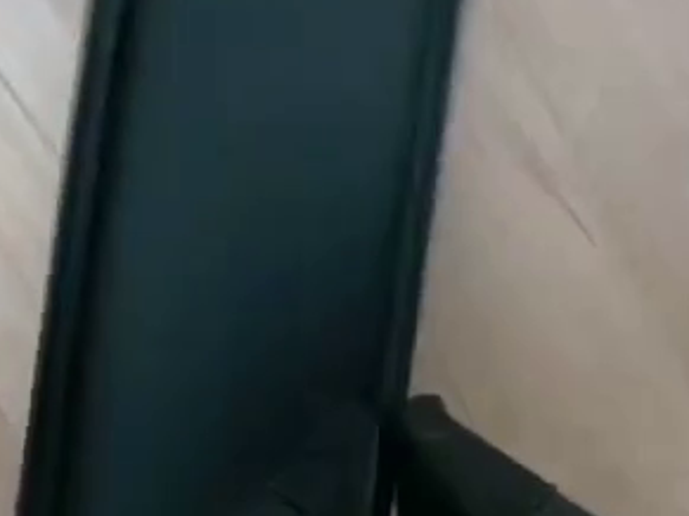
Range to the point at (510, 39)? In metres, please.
0.100 m
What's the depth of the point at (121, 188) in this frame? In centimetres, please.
9.9 cm
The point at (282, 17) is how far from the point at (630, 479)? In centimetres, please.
7.4 cm
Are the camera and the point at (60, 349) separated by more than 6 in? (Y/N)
N
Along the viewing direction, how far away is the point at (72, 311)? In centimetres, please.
9.7 cm
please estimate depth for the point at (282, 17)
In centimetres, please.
10.0 cm
